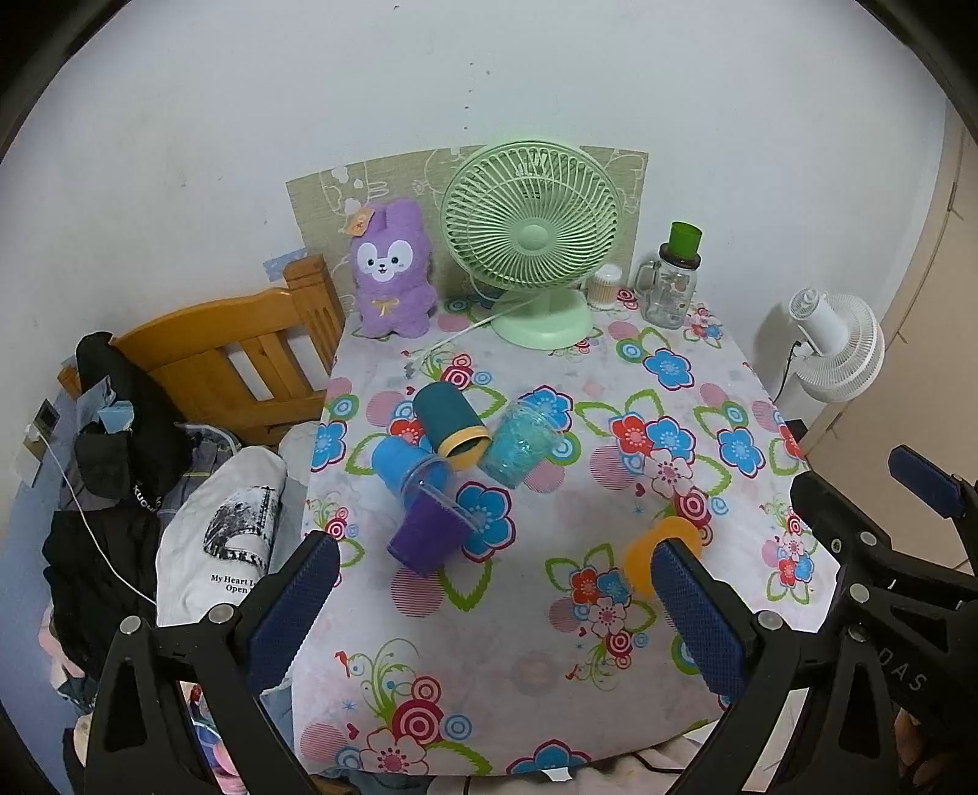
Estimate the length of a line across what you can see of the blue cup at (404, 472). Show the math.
Real size ≈ 5.8 cm
Edges: (388, 488), (426, 451)
Apparent size = √((426 - 388)² + (488 - 451)²) = 53 px
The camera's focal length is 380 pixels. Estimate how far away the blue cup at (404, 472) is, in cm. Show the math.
Distance from the camera = focal length · real size / apparent size = 380 · 5.8 / 53 = 41.6 cm
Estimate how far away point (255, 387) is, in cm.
76.9
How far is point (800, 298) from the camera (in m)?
0.608
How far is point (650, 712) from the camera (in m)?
0.271
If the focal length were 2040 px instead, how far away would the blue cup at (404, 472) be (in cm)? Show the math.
Distance from the camera = focal length · real size / apparent size = 2040 · 5.8 / 53 = 223.2 cm
